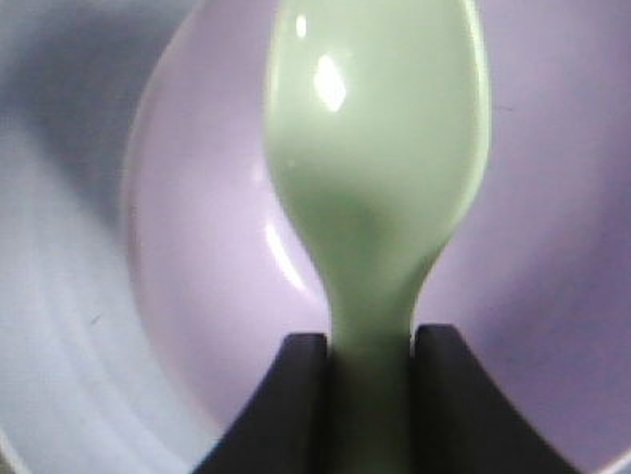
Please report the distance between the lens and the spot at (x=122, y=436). Somewhere near 0.216 m.
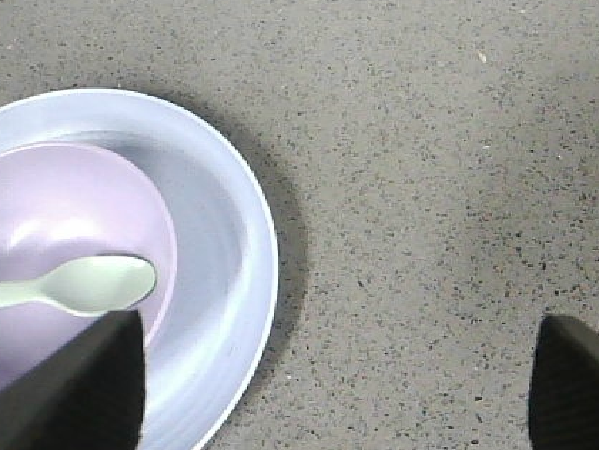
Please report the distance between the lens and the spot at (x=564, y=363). Somewhere near 0.104 m.
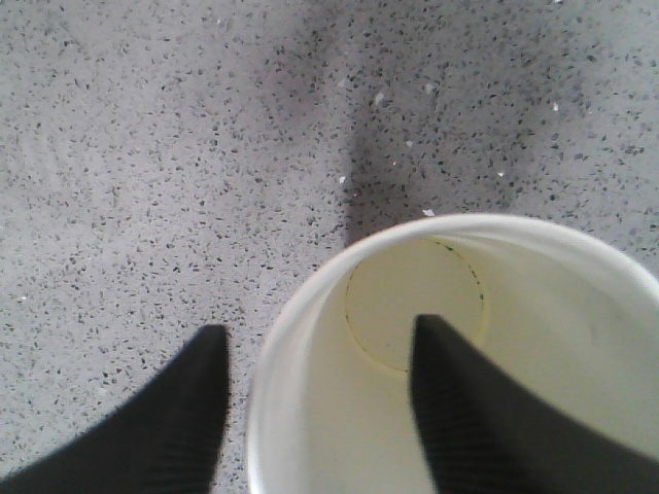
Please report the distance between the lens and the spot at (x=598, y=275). Somewhere near 0.109 m.
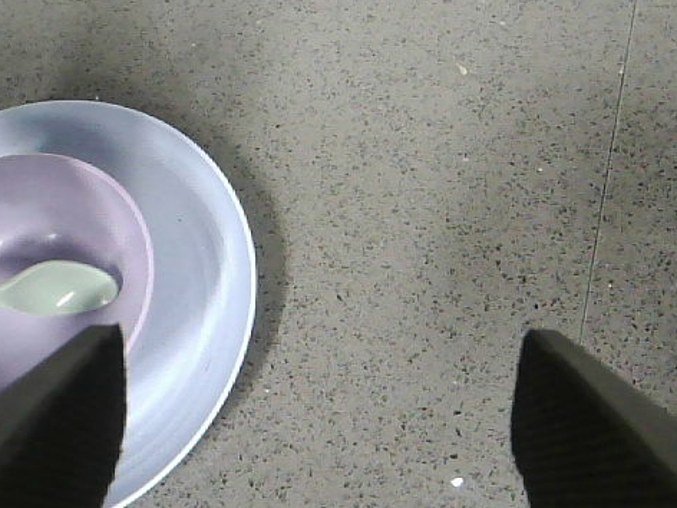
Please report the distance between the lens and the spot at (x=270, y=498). Somewhere near 0.345 m.
